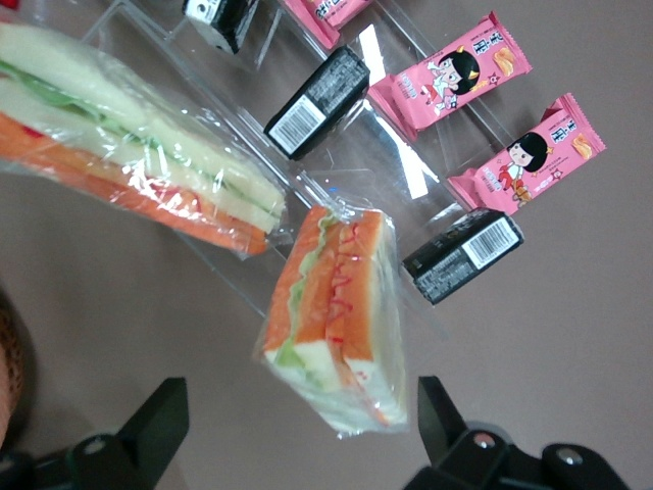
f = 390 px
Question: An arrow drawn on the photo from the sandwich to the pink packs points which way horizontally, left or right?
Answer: Right

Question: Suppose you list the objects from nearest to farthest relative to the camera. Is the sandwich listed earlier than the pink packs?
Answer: Yes

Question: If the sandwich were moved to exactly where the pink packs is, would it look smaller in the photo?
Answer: Yes

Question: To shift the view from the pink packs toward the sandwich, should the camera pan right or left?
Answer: Left

